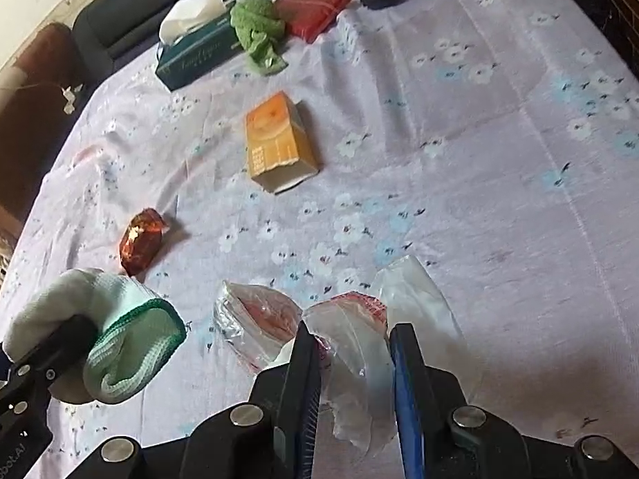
How wide must the gripper open to fit around the orange box at [279, 150]?
Answer: 5.5 cm.
Estimate the camera's range to the orange box at [279, 150].
Answer: 34.6 cm.
Give me the range from the camera to the dark green tissue box at [206, 47].
Answer: 53.0 cm.
